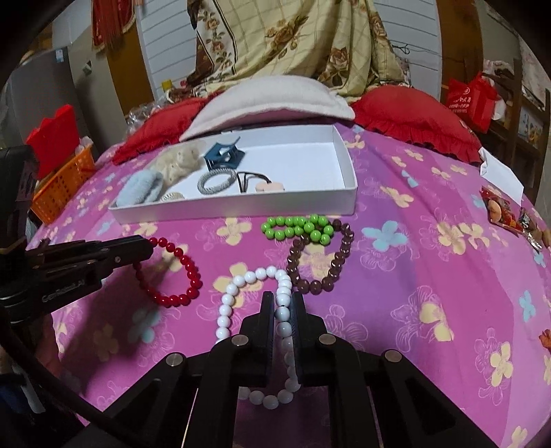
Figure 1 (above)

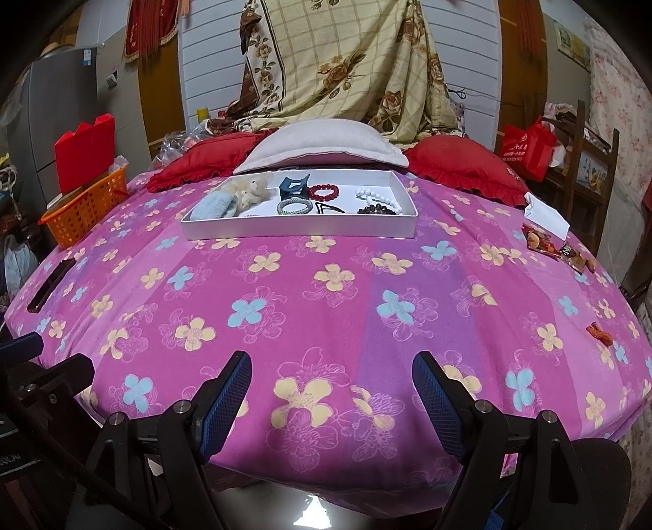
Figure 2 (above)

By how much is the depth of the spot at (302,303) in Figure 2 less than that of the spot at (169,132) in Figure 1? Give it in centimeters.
26
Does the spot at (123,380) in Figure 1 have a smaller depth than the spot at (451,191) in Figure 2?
Yes.
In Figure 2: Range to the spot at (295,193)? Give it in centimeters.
40
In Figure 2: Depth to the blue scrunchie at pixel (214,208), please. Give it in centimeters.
33
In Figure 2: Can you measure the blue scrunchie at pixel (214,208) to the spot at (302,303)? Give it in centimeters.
22
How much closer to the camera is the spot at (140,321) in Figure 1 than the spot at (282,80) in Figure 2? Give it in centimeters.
70
